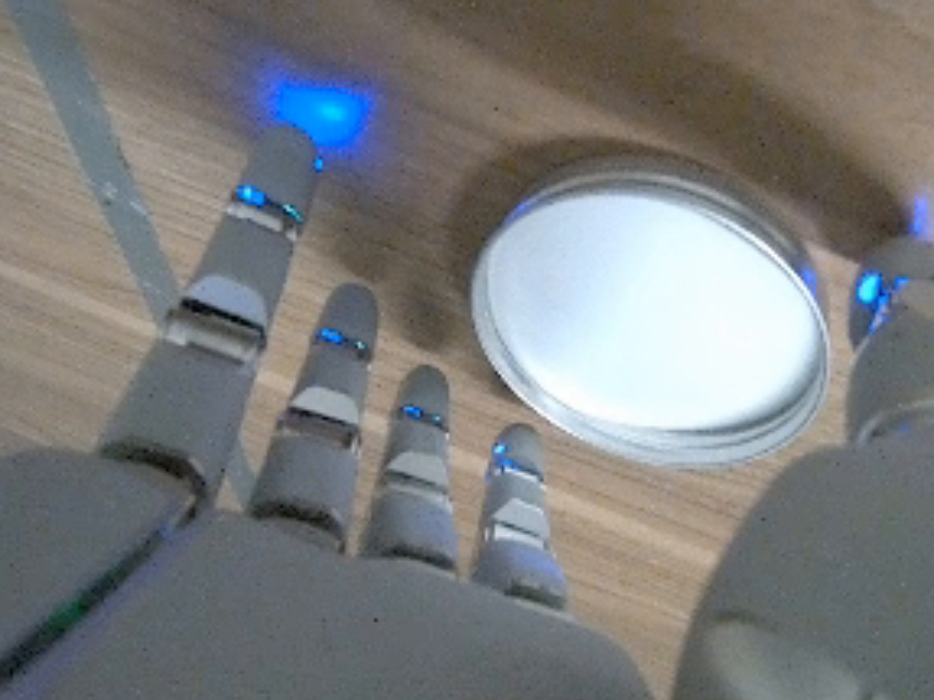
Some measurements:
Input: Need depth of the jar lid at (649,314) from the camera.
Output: Estimated at 16.2 cm.
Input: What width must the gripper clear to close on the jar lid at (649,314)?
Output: About 8.1 cm across.
